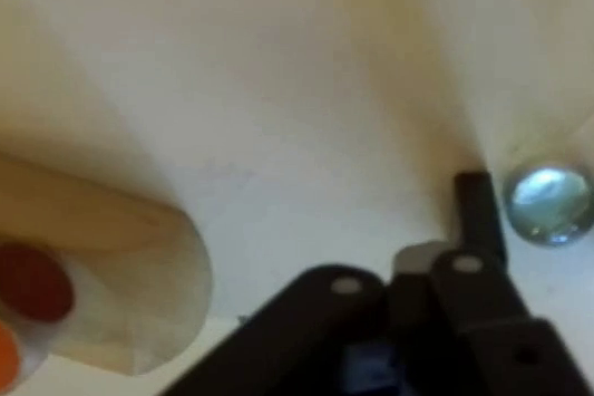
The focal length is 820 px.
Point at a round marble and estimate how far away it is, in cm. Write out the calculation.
Position in the image: (553, 205)
Opposite edges: (551, 166), (551, 245)
Span in the image = 245 - 166 = 79 px
Actual span ≈ 1.7 cm
Depth = focal length × actual span / span in the image = 820 × 1.7 / 79 = 17.6 cm
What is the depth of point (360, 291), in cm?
11.7
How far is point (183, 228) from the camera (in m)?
0.165
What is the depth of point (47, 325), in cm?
13.1
